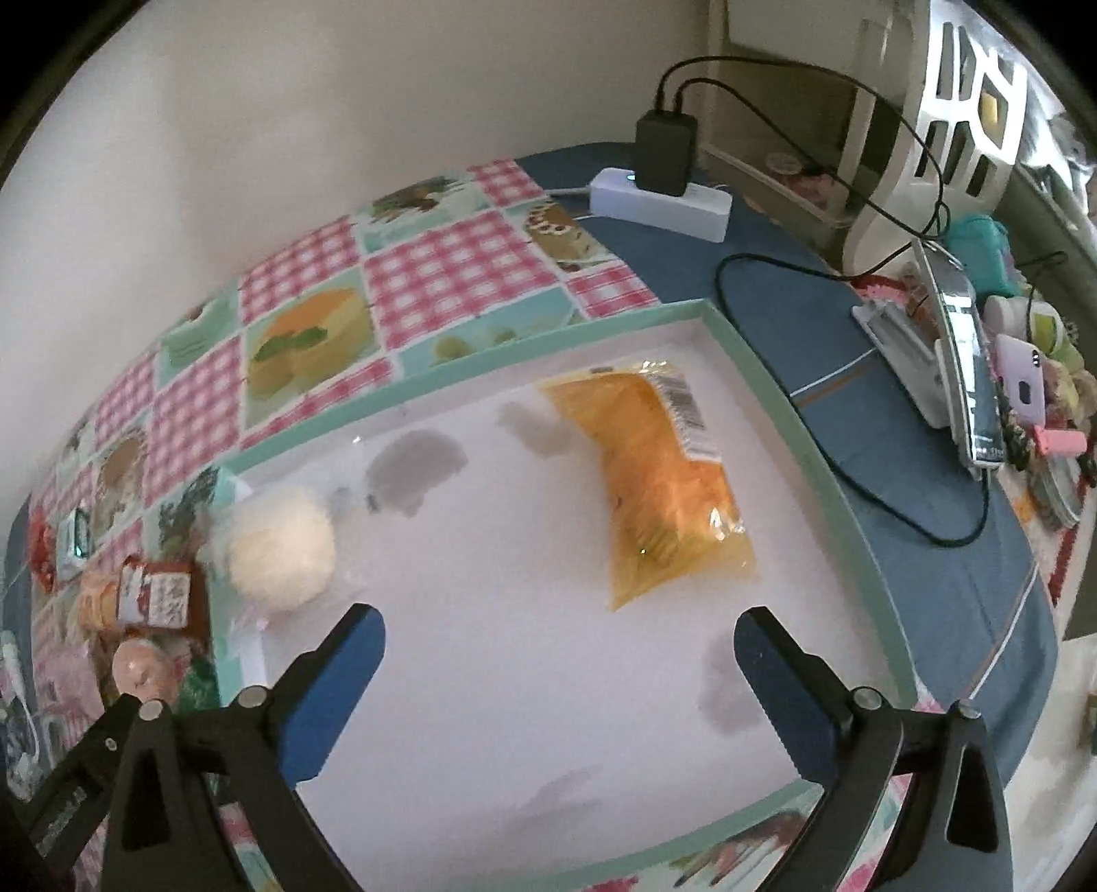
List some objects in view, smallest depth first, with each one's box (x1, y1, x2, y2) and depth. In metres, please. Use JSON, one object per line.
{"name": "orange snack packet", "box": [540, 362, 755, 610], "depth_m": 0.138}
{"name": "white bun in plastic", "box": [228, 488, 337, 612], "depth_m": 0.148}
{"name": "white tray", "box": [229, 319, 913, 892], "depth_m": 0.149}
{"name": "black power adapter", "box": [634, 108, 698, 196], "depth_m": 0.227}
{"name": "white power strip", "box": [590, 167, 732, 242], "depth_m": 0.258}

